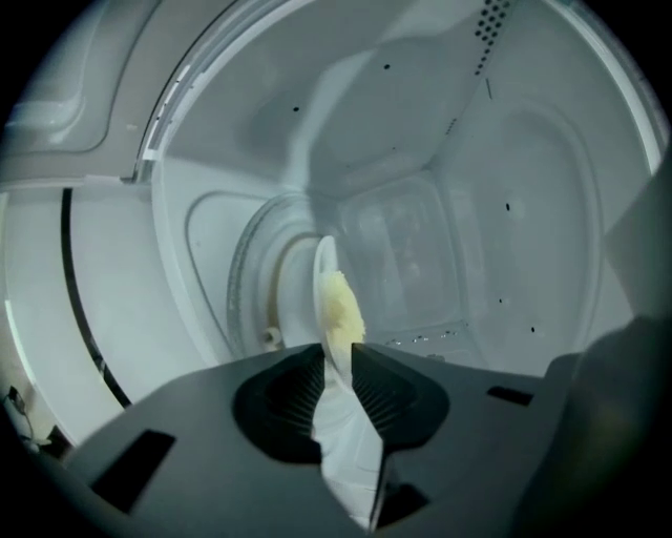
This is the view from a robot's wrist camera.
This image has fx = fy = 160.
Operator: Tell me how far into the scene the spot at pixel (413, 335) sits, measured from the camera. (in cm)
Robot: The spot at pixel (413, 335) sits about 25.6 cm away.
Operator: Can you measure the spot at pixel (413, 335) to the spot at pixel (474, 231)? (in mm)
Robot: I'd say 197 mm.
